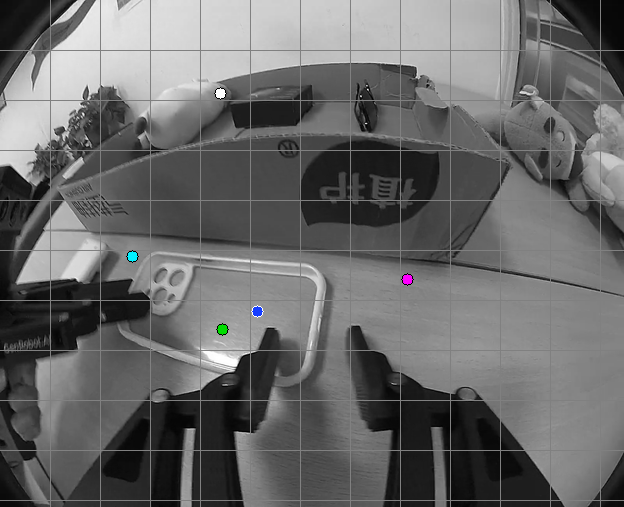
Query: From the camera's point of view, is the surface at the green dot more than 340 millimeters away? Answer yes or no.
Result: No
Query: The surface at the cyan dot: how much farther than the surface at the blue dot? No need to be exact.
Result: 44 millimeters
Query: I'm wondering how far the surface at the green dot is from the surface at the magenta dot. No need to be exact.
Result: 120 millimeters
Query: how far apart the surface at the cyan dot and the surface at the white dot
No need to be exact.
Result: 330 millimeters
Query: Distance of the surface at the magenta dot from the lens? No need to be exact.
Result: 145 millimeters
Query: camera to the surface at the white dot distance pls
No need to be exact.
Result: 316 millimeters
